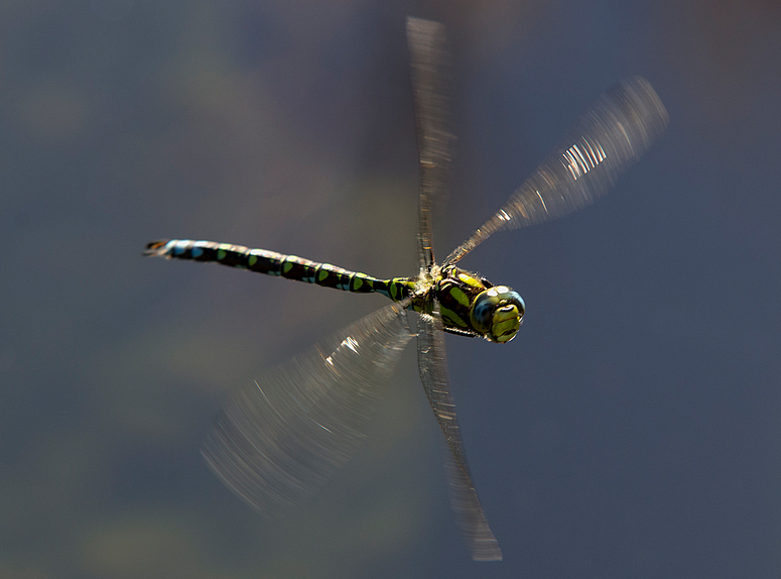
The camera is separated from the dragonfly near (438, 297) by 13 cm.
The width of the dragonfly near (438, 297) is 10 cm.
